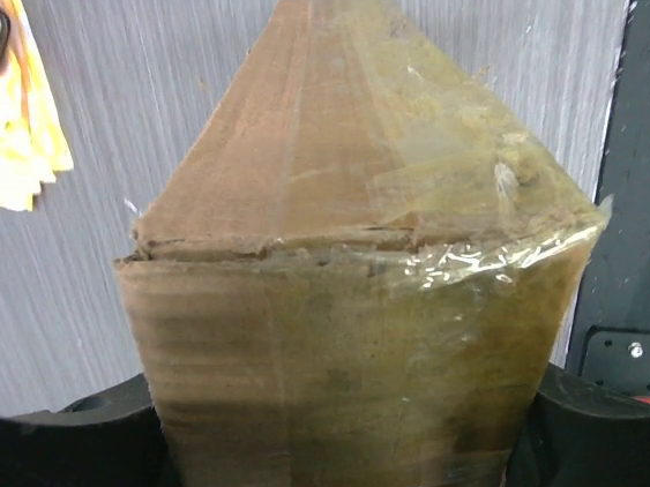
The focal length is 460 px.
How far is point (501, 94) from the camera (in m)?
0.310
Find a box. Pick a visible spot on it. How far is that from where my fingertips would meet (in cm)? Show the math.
Where the fingertips would meet: at (360, 315), depth ≈ 14.9 cm
Box: at (350, 277), depth ≈ 6.5 cm
Forward = object depth - fingertip depth = 6.5 - 14.9 = -8.4 cm
Right of the fingertips ≈ 0.0 cm
Down from the fingertips ≈ -1.6 cm
Total distance = √(forward² + right² + down²) = √((-8.4)² + 0.0² + (-1.6)²) = 8.6 cm
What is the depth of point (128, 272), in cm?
6.2
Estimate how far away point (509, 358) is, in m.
0.077
